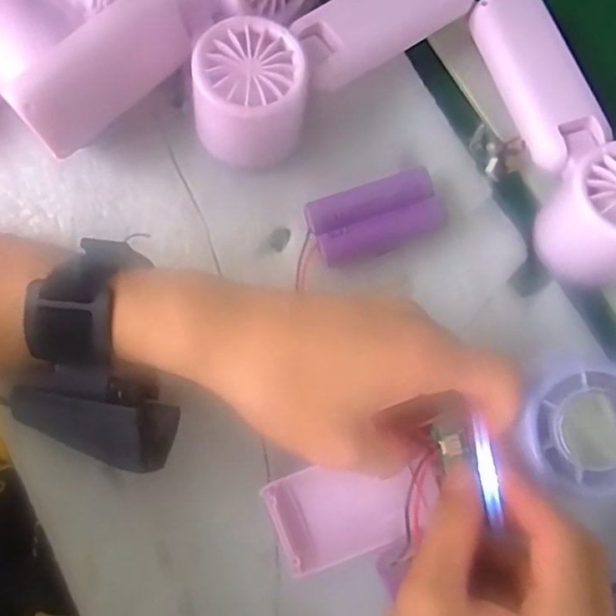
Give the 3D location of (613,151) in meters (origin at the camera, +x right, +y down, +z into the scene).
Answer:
(0.144, -0.074, 0.273)

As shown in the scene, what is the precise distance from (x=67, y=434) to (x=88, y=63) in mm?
166

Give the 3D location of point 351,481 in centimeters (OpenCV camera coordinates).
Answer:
(2.0, 7.8, 25.7)

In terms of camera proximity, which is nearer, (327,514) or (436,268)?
(327,514)

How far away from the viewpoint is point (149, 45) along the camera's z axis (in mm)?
267

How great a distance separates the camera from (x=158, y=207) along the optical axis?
299mm

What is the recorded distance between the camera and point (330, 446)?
211 mm

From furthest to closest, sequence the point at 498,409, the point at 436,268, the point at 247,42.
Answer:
the point at 436,268
the point at 247,42
the point at 498,409

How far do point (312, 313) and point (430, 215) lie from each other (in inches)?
4.34

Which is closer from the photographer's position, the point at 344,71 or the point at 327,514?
the point at 327,514

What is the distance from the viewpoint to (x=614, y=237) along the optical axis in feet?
0.86

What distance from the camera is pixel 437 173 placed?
31.3 cm

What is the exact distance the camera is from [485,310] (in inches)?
11.60

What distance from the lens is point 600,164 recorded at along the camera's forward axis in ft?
0.89

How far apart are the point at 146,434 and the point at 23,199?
15.6 centimetres

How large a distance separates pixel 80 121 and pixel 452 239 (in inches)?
7.71

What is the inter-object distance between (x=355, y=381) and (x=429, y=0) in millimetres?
218

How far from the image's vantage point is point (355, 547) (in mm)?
253

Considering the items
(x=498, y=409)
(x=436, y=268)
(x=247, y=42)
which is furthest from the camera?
(x=436, y=268)

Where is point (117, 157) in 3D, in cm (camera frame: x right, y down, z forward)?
(-10.3, -8.1, 30.3)

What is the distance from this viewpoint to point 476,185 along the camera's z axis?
1.030 feet

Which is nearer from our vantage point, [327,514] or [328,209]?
[327,514]
